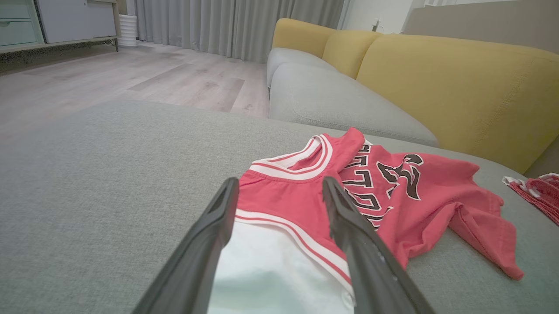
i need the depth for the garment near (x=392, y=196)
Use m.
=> Close to 0.236 metres.
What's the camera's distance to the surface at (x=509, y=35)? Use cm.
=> Roughly 84.7 centimetres from the viewpoint.
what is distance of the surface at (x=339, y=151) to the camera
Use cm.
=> Looks like 30.1 centimetres.
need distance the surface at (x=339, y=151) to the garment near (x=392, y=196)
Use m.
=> Approximately 0.095 metres.
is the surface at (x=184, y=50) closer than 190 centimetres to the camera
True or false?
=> False.
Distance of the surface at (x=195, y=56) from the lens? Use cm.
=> I'd estimate 291.6 centimetres.
